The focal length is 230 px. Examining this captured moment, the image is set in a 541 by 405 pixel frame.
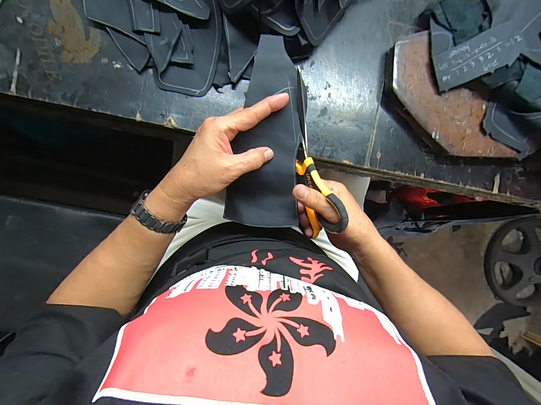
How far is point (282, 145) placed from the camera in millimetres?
270

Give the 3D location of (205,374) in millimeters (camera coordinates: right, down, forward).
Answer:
(-40, 108, 143)

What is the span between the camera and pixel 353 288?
0.255 metres

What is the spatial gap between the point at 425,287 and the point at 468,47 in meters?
0.322

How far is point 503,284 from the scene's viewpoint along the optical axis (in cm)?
120.7

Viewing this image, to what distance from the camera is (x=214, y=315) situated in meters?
0.170

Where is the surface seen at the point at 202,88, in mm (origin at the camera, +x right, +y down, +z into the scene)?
(-85, -143, 287)

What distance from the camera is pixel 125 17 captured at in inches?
10.20

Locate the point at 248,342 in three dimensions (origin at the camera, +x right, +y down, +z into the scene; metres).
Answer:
(-0.015, 0.098, 0.162)

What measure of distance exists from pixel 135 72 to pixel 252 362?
0.327 metres

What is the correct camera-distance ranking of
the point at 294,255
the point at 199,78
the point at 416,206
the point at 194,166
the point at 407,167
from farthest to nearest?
1. the point at 416,206
2. the point at 407,167
3. the point at 199,78
4. the point at 294,255
5. the point at 194,166

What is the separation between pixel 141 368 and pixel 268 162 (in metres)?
0.213

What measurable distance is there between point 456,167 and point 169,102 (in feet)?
1.374

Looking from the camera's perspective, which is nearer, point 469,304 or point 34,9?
point 34,9

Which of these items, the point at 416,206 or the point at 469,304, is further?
the point at 469,304

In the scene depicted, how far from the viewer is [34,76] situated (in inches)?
10.12

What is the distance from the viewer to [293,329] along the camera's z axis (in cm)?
17.5

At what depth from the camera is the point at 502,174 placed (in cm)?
36.0

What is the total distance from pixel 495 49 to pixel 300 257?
0.374 m

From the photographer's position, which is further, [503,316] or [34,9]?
[503,316]

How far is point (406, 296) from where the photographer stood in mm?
281

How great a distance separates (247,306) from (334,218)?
0.456 ft

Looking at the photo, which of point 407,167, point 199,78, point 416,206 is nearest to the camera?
point 199,78
